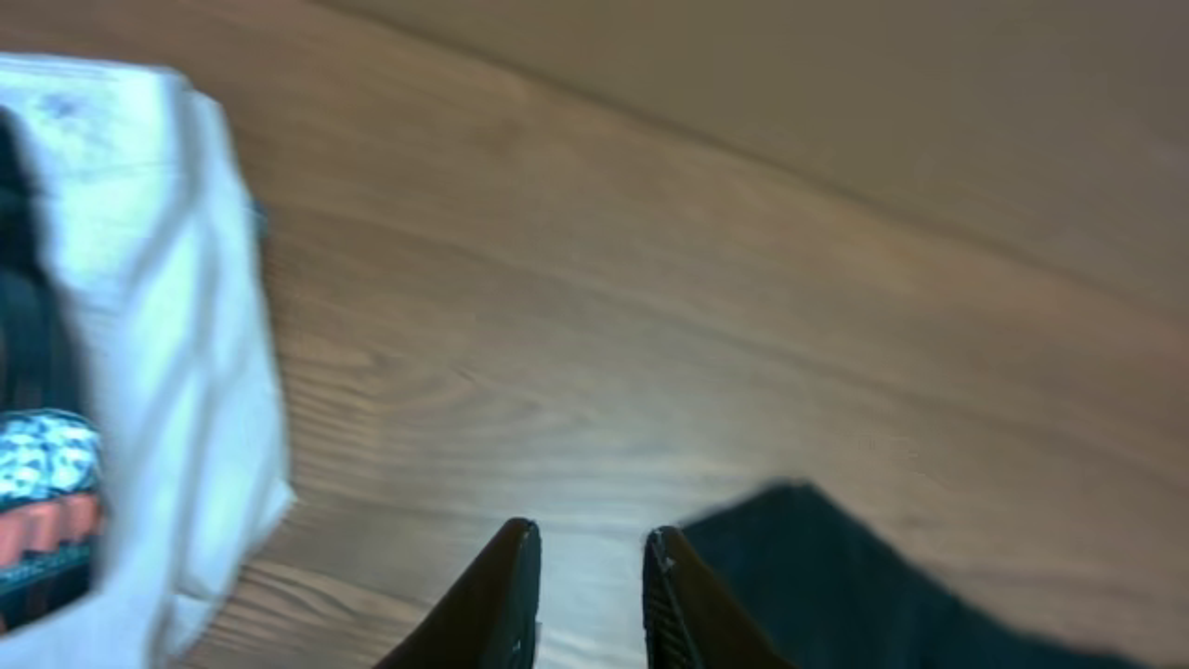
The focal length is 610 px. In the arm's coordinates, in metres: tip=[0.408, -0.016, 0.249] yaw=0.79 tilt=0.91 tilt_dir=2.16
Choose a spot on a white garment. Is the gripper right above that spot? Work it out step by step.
White garment: pixel (125, 145)
Going straight down, the gripper lands at: (475, 589)
Error right in the image ≈ -0.175 m
Error up in the image ≈ 0.173 m
Image right, in the arm's axes = (cos(yaw), sin(yaw)) = (cos(0.79), sin(0.79)) = (0.704, 0.710)
Image up, in the arm's axes = (-sin(yaw), cos(yaw)) = (-0.710, 0.704)
Move = error right × image right + error up × image up = -0.175 × (0.704, 0.710) + 0.173 × (-0.710, 0.704) = (-0.246, -0.002) m
Goal = tip + move = (0.408, -0.016) + (-0.246, -0.002) = (0.162, -0.018) m
Length of the move = √((-0.246)² + (-0.002)²) = 0.246 m
Lined up (within 0.02 m)? 0.246 ≥ 0.02, so no
